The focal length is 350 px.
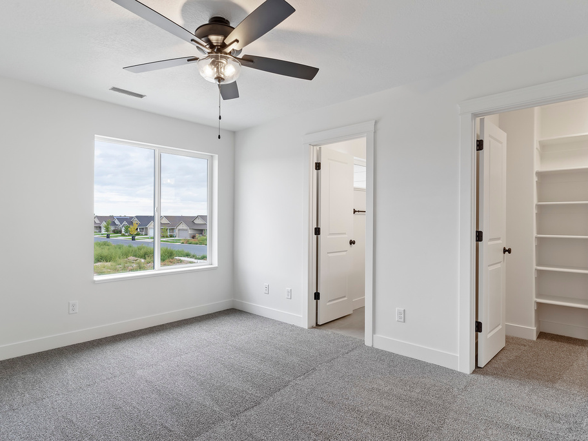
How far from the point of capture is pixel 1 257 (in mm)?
3026

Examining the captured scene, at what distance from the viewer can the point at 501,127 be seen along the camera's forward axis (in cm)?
391

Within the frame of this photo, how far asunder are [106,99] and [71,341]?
2.45 m

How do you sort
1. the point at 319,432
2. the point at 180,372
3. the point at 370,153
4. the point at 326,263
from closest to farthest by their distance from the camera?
the point at 319,432 → the point at 180,372 → the point at 370,153 → the point at 326,263

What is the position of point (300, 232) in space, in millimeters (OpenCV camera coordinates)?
(75, 144, 4114)

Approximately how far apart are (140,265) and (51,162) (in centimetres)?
143

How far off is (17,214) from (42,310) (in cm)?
91

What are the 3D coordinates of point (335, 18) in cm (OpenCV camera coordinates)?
(25, -123, 214)

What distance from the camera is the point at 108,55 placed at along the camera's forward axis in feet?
8.60

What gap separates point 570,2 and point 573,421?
2.44 metres

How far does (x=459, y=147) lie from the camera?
2.86 m

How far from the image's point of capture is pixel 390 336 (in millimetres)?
3285

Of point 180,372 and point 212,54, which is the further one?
point 180,372

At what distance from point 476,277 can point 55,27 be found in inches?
141

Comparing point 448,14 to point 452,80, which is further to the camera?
point 452,80

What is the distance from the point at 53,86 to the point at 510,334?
205 inches

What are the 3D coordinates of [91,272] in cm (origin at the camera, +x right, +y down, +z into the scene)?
(-207, 53, 358)

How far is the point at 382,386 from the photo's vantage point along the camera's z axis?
8.47 feet

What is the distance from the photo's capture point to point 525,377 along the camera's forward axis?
8.97 ft

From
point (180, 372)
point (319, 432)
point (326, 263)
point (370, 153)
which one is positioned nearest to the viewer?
point (319, 432)

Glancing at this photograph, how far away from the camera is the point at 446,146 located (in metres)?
2.93

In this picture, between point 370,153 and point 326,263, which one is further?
point 326,263

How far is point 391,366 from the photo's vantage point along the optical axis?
2935 mm
